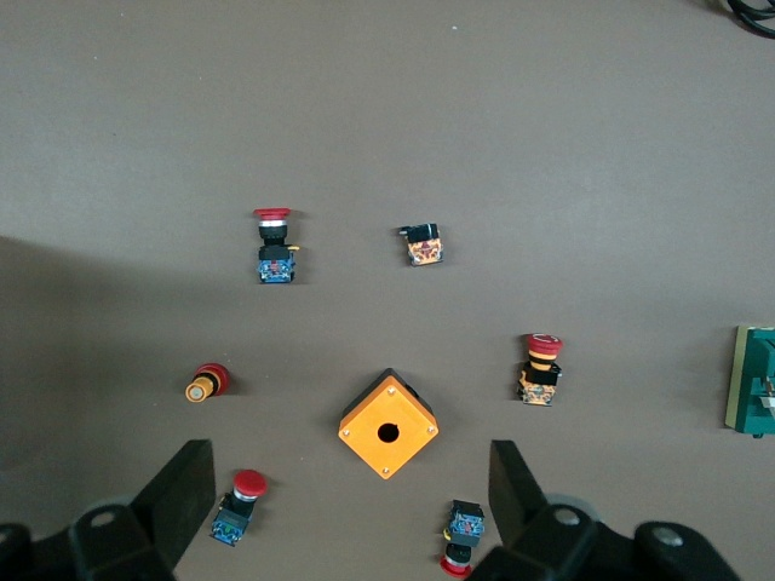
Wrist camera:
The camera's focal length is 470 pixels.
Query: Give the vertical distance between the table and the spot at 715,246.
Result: 0 millimeters
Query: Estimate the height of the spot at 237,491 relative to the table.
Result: 29 millimeters
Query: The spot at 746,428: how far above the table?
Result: 25 millimeters
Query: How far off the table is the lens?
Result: 516 millimeters
